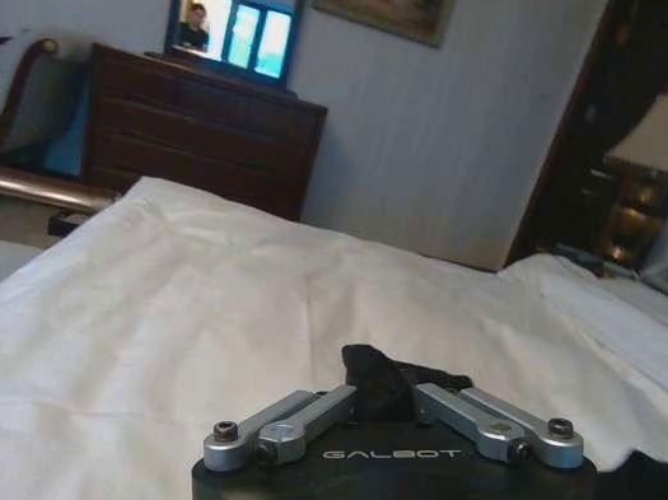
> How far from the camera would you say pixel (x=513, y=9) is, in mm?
about 3047 millimeters
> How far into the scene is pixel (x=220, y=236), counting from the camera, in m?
about 1.00 meters
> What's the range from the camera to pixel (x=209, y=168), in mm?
about 2649 millimeters
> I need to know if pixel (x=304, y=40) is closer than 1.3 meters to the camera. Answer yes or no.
no
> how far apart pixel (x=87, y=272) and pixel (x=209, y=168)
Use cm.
about 199 centimeters
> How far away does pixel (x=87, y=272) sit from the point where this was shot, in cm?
about 73 centimeters
